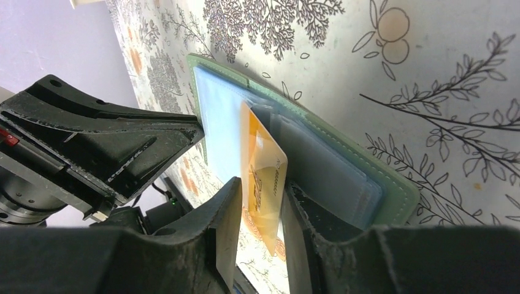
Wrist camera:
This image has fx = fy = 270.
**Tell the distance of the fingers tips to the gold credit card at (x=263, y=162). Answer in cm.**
Something like 1.2 cm.

